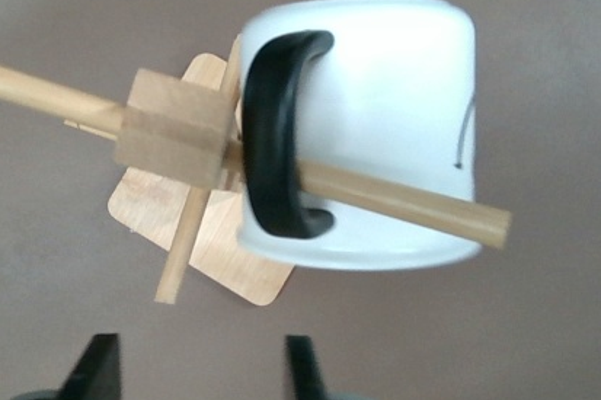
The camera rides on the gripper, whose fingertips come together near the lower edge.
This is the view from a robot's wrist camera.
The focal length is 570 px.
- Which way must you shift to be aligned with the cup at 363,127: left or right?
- Right
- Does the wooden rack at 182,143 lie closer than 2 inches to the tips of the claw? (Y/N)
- N
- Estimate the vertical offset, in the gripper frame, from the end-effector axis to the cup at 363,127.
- Up by 7.4 centimetres
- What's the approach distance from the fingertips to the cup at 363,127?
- 1.9 centimetres
